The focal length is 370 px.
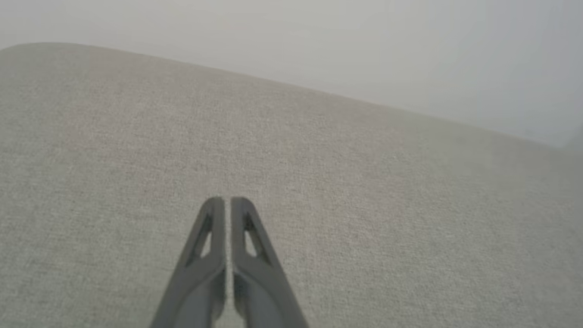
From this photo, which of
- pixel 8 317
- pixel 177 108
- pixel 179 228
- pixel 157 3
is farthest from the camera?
pixel 157 3

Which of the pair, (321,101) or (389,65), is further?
(389,65)

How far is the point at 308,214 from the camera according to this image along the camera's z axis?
284 mm

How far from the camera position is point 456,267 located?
0.289 meters

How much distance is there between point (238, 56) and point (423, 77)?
341 millimetres

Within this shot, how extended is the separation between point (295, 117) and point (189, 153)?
137mm

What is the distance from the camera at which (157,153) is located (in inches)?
11.37

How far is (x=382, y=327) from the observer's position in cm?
23.7

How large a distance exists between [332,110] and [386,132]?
62 mm

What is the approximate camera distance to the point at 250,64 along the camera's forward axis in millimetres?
641

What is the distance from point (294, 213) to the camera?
0.281 meters

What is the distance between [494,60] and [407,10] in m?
0.204

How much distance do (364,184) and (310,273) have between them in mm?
111

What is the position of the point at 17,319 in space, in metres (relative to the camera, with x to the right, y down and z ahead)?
(-0.138, 0.080, 0.171)

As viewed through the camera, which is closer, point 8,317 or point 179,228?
point 8,317

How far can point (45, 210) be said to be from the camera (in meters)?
0.220

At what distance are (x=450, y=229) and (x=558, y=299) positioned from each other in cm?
8.3

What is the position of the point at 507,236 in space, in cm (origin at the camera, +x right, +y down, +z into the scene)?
(17.4, 5.9, 33.1)

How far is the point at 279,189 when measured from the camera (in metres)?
0.296

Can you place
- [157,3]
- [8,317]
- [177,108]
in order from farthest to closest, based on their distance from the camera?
1. [157,3]
2. [177,108]
3. [8,317]

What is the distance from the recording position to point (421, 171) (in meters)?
0.371

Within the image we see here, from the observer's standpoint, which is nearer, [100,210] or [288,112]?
[100,210]

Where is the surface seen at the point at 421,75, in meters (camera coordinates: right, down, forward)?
(0.233, -0.161, 0.708)
